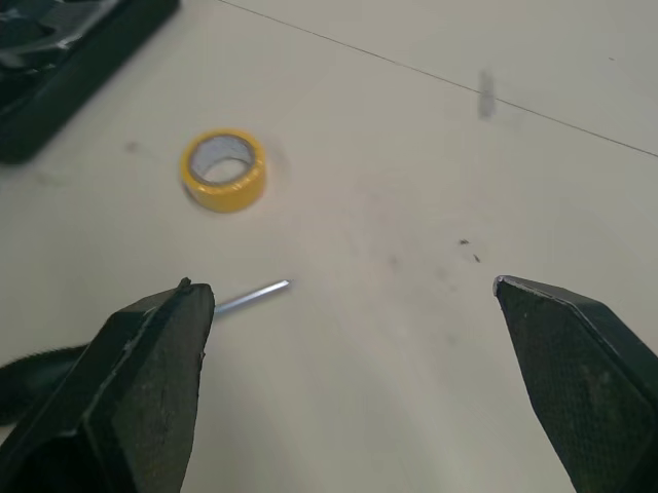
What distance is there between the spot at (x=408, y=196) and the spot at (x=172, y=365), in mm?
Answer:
175mm.
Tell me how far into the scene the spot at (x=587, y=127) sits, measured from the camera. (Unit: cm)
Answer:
24.9cm.
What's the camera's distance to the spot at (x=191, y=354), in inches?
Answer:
3.3in.
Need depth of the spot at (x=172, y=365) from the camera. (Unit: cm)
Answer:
7.2cm.
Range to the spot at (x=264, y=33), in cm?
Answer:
28.5cm.
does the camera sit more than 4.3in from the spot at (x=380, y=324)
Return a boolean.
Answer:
True
